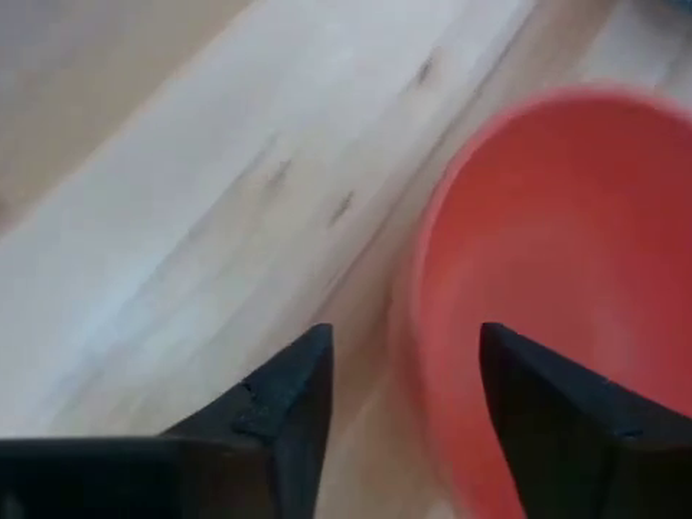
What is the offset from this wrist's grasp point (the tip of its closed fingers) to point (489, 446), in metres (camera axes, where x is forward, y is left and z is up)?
(0.034, -0.030, -0.038)

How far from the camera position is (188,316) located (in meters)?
0.168

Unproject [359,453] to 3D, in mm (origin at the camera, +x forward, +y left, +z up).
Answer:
(172, -5, -72)

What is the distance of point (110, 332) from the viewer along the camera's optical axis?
0.160 m

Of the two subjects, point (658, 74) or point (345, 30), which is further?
point (658, 74)

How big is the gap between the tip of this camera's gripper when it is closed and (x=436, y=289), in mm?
50

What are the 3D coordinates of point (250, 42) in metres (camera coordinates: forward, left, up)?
(0.197, 0.040, 0.091)

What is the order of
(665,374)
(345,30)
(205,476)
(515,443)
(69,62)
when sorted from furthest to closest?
1. (345,30)
2. (69,62)
3. (665,374)
4. (515,443)
5. (205,476)

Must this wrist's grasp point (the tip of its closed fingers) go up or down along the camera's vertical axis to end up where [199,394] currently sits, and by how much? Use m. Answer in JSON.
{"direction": "down", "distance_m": 0.027}

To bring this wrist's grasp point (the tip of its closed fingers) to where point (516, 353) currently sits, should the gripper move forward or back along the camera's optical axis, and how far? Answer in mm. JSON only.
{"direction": "back", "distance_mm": 24}

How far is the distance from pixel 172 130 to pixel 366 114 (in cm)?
8.0

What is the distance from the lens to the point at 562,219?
0.531 ft

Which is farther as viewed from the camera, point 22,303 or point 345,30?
point 345,30

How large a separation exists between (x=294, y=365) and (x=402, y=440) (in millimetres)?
113

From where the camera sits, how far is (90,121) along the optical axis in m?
0.173

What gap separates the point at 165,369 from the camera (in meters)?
0.162

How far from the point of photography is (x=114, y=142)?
0.572 feet

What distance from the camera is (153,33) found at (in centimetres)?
18.7

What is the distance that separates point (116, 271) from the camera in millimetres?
165

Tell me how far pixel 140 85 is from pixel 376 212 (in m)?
0.104

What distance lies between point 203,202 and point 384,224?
0.072 meters

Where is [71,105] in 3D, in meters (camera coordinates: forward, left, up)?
(0.173, 0.100, 0.056)

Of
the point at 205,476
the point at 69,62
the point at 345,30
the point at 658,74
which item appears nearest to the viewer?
the point at 205,476

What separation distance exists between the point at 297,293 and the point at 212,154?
0.206ft

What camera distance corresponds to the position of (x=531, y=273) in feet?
0.539

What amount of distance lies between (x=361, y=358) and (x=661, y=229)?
0.381 ft

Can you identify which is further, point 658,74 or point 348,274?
point 658,74
